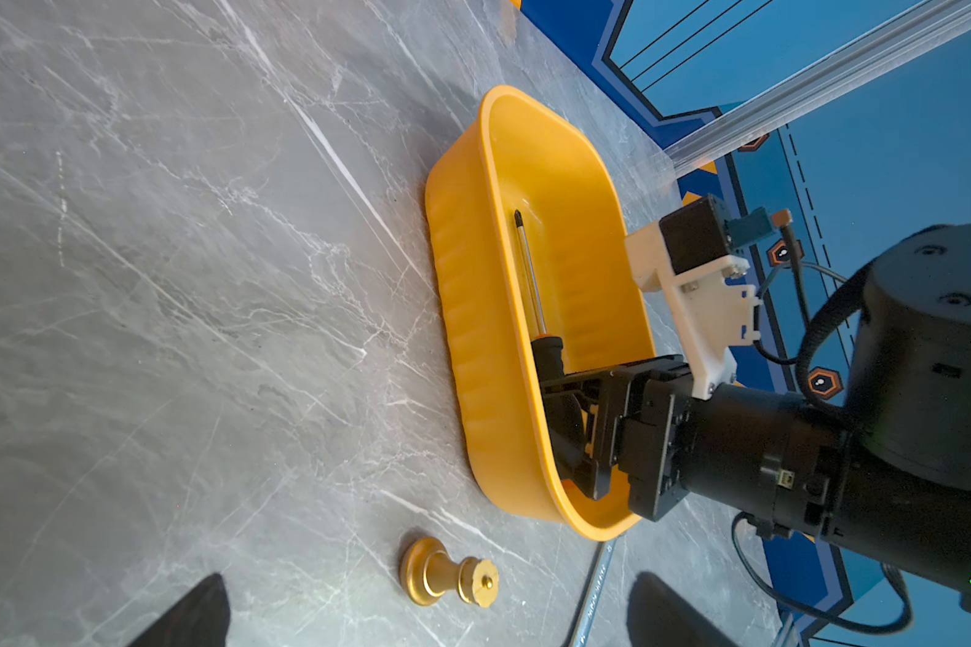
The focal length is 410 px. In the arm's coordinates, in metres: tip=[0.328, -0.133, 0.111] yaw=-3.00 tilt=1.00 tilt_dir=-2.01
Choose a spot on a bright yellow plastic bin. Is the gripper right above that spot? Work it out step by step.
Bright yellow plastic bin: pixel (522, 162)
Spot straight below the gripper: (271, 563)
Gap right in the picture: about 0.143 m
Gap up in the picture: about 0.242 m
Picture right, in the arm's axes = (cos(yaw), sin(yaw)) = (cos(-3.00), sin(-3.00)) = (-0.990, -0.141)
Picture up, in the arm's axes = (-sin(yaw), cos(yaw)) = (0.141, -0.990)
Move = gap right * picture right + gap up * picture up = 0.143 * (-0.990, -0.141) + 0.242 * (0.141, -0.990) = (-0.107, -0.260) m
Target = tip + move = (0.328, -0.133) + (-0.107, -0.260) = (0.221, -0.393) m
Distance to move = sqrt((-0.107)^2 + (-0.260)^2) = 0.281 m
Lined up (within 0.02 m)? 0.281 >= 0.02, so no
